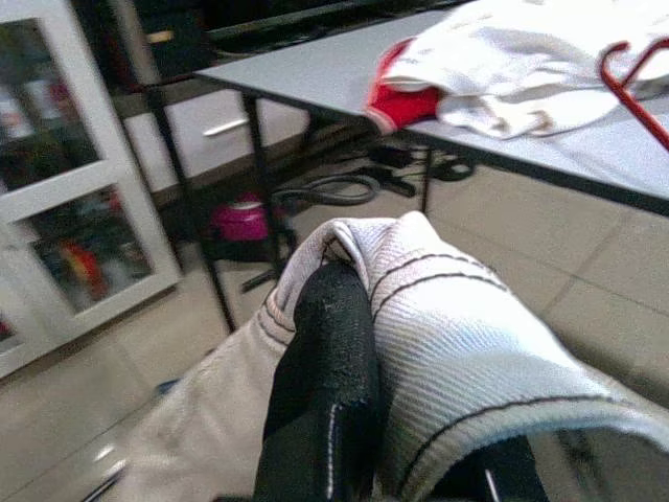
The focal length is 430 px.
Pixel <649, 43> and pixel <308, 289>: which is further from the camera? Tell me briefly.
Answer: Pixel <649, 43> is further.
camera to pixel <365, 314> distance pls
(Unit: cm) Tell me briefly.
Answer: Roughly 7.1 centimeters from the viewpoint.
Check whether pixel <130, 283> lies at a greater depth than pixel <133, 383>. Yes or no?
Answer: yes
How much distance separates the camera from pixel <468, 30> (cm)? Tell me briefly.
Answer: Depth: 41.9 centimeters.
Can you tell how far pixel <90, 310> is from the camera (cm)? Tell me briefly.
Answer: Roughly 110.7 centimeters.
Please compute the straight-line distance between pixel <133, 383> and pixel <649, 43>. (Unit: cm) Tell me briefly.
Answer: About 114.8 centimeters.
